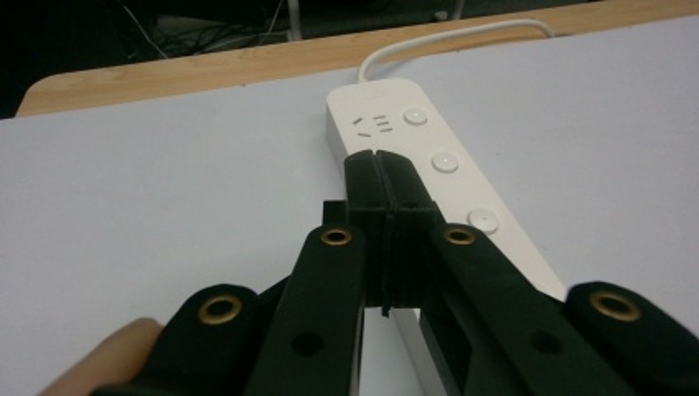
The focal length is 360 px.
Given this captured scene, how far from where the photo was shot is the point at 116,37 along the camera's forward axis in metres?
1.25

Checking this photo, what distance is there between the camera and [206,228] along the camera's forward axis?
0.709 feet

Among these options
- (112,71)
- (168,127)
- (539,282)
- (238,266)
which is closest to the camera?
(539,282)

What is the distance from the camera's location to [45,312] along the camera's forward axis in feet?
0.60

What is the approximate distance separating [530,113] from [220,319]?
0.974 ft

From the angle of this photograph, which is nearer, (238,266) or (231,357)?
(231,357)

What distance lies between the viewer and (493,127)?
0.28 m

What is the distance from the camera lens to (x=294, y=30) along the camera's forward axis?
1.67m

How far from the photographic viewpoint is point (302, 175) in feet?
0.80

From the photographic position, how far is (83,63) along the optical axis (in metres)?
1.19

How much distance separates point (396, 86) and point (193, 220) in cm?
16.6

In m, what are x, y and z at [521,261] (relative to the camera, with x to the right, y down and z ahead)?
(0.081, 0.030, 0.167)

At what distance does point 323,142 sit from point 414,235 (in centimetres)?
18.9

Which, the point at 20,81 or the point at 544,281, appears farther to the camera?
the point at 20,81

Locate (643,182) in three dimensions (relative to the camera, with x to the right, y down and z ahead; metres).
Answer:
(0.198, -0.011, 0.239)

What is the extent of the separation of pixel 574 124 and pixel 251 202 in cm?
25.2

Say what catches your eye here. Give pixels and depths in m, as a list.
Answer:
- strip (449, 160): 0.208 m

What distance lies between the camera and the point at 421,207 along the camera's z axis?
0.09m
